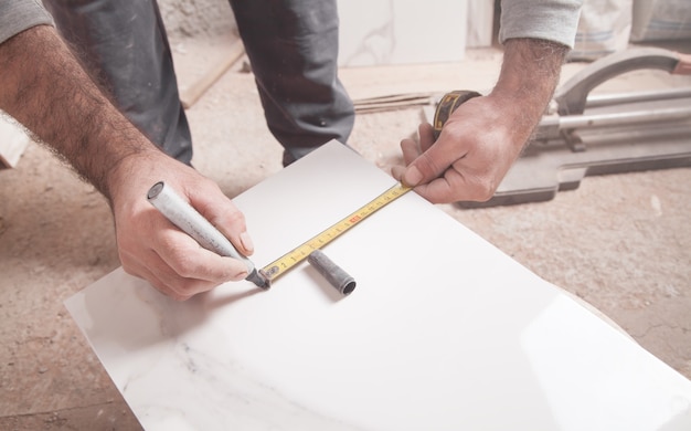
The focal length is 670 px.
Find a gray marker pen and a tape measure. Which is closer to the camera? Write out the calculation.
Gray marker pen: pixel (199, 228), depth ≈ 52.9 cm
Tape measure: pixel (370, 206), depth ≈ 65.0 cm
Comparison: 52.9 < 65.0
Closer to the camera: gray marker pen
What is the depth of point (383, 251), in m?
0.610
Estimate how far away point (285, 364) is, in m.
0.540
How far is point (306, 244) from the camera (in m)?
0.624
